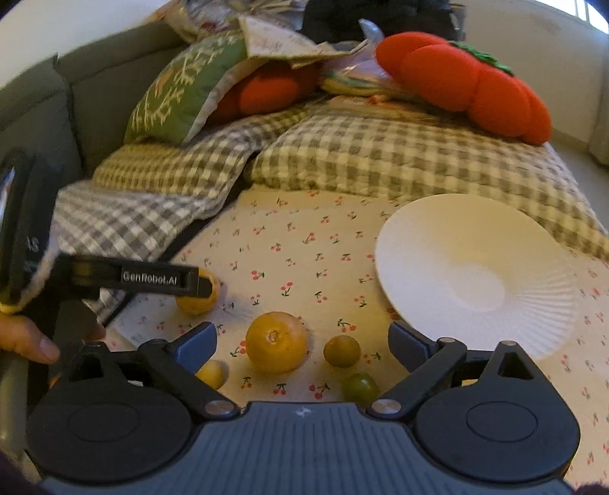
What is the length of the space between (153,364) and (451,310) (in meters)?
0.252

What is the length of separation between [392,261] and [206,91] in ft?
1.436

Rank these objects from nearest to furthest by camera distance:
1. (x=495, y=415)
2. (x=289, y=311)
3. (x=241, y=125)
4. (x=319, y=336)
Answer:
(x=495, y=415)
(x=319, y=336)
(x=289, y=311)
(x=241, y=125)

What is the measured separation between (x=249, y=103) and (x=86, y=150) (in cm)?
50.8

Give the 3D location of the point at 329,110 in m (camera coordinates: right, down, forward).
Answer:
(0.051, -0.278, 0.477)

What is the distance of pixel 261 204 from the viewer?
1.390 ft

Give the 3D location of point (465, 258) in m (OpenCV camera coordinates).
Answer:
(0.181, -0.001, 0.278)

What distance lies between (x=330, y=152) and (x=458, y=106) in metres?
0.225

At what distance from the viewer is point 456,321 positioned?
227 mm

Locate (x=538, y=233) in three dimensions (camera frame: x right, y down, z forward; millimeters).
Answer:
(267, -30, 235)

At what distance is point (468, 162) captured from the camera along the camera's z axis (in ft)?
1.047

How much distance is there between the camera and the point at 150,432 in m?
0.044

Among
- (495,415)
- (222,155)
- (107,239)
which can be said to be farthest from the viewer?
(222,155)

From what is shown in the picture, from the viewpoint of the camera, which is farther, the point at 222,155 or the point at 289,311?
the point at 222,155

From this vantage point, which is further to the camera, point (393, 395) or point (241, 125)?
point (241, 125)

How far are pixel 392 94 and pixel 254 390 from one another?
55.6 centimetres

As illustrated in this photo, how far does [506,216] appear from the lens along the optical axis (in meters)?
0.264

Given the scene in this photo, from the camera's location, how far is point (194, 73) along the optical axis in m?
0.417

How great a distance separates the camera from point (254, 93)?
510mm

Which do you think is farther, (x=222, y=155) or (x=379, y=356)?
(x=222, y=155)

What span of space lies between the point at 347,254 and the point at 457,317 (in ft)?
0.473

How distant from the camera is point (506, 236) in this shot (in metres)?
0.260

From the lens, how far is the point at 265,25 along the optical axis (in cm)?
44.9
